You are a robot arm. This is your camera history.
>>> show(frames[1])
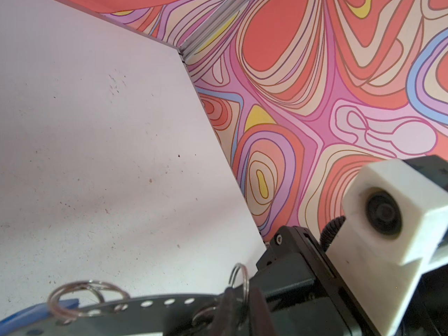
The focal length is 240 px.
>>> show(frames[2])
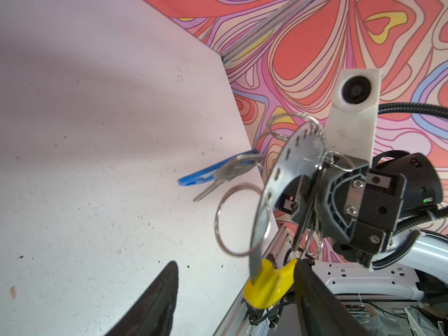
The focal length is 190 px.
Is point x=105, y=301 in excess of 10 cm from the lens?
yes
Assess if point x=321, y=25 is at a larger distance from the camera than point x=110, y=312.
yes
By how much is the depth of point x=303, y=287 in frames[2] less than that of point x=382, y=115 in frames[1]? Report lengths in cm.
50.6 cm
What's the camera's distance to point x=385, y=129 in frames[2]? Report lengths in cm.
57.2 cm
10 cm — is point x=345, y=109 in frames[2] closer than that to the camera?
no
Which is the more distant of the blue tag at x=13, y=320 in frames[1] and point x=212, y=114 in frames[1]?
point x=212, y=114 in frames[1]
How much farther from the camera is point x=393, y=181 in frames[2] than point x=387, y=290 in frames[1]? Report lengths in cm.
4.2 cm
